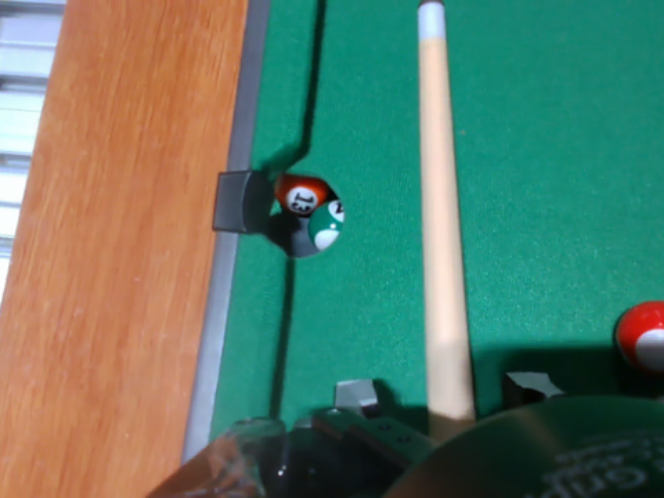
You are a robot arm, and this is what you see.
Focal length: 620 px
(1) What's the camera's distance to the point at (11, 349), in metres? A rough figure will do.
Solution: 0.30 m.
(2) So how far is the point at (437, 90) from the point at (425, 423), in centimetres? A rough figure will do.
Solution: 13 cm.
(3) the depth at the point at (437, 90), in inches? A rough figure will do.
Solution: 10 in.
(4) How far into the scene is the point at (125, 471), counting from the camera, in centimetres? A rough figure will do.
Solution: 29 cm.
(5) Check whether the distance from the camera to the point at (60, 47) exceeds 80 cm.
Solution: Nope.
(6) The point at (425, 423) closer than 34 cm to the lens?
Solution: Yep.
